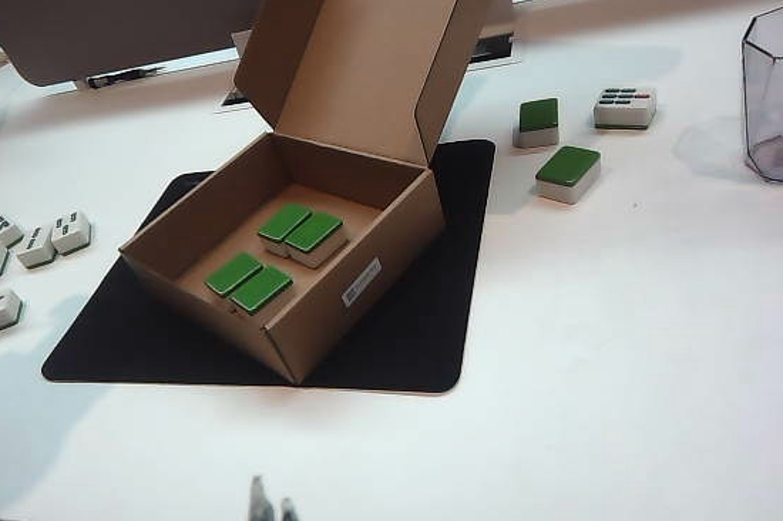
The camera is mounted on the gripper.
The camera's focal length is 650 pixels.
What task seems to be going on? Mahjong tiles seem to be being moved into or out of an open box.
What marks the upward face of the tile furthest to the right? Rows of small green and red bars
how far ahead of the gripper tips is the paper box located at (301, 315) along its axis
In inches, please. 11.5 in.
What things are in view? An open cardboard box on a black mat, green-backed mahjong tiles in and around it, a clear container, a pen and the tips of a gripper.
